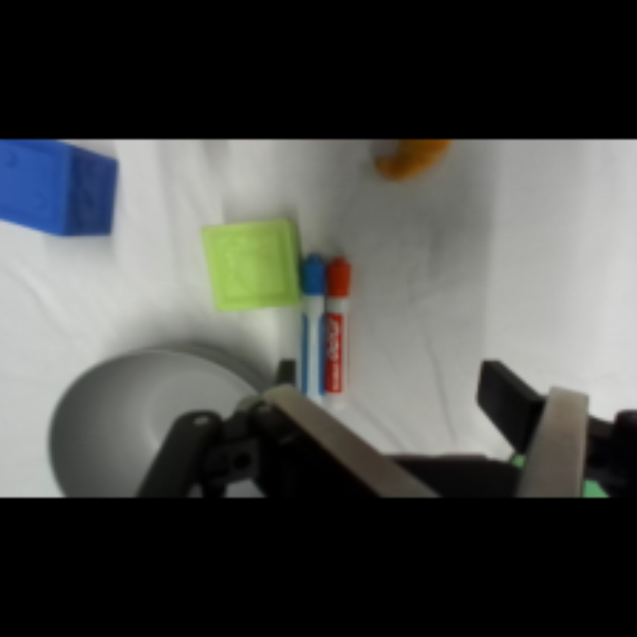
I'd like to know the width of the green cube seen at (254, 265). Tell me briefly.

5.4 cm or so.

